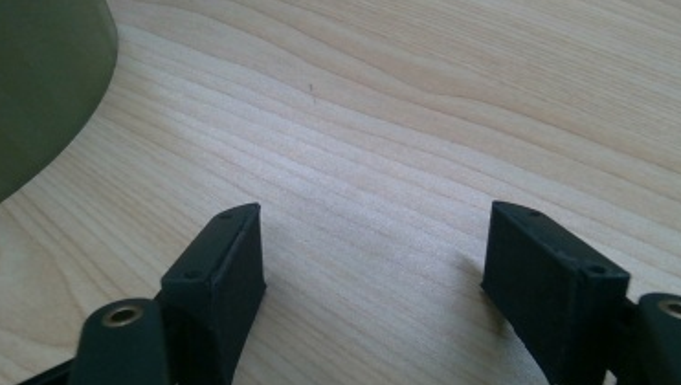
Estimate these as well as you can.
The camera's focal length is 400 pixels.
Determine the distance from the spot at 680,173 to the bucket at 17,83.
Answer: 0.199m
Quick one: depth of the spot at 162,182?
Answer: 0.124m
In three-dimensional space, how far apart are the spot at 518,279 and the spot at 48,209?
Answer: 0.130m
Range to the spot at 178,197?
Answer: 0.122m
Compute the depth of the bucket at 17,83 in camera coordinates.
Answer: 0.110m
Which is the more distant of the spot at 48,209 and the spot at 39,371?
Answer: the spot at 48,209
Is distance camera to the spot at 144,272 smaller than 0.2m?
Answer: yep
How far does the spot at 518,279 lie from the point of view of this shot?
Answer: 0.077m
